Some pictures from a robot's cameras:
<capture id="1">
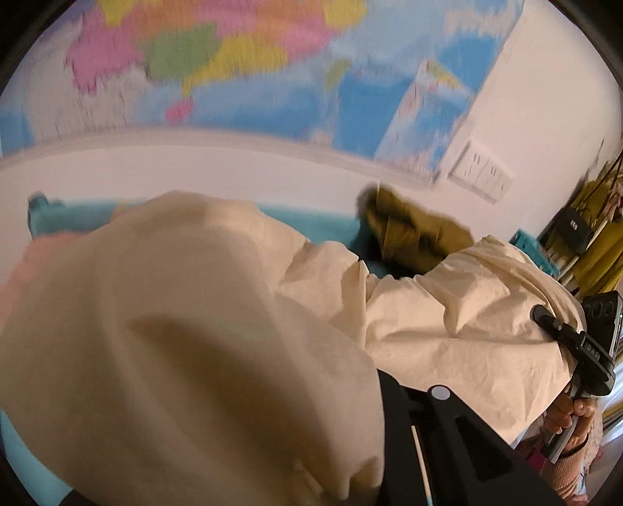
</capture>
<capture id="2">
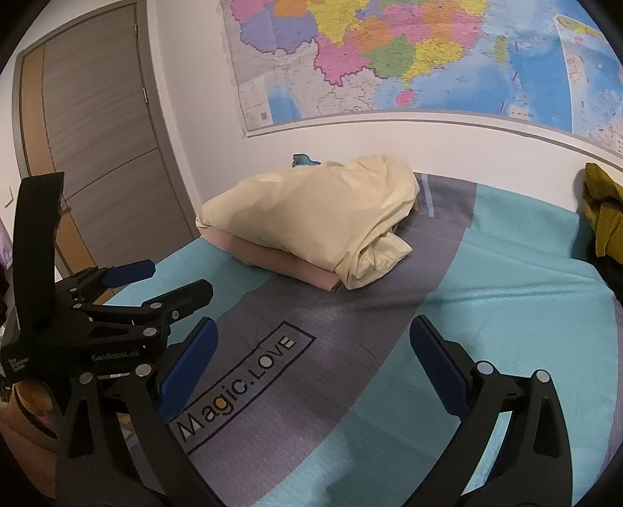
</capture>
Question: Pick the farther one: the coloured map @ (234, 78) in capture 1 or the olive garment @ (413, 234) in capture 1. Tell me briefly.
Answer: The olive garment, by depth.

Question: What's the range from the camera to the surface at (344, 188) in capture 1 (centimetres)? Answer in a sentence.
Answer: It's roughly 37.8 centimeters from the lens.

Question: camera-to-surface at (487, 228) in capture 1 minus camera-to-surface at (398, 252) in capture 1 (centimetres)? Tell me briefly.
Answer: About 20.6 centimeters.

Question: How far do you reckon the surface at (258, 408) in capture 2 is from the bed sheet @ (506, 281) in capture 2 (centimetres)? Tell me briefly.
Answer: Somewhere around 27.2 centimeters.

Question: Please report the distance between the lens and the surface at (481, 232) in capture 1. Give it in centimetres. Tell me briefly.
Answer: Maybe 59.9 centimeters.

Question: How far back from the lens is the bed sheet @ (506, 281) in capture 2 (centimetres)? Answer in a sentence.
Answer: I'd say 19.8 centimeters.

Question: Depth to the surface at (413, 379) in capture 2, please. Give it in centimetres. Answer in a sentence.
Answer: It's 15.0 centimeters away.

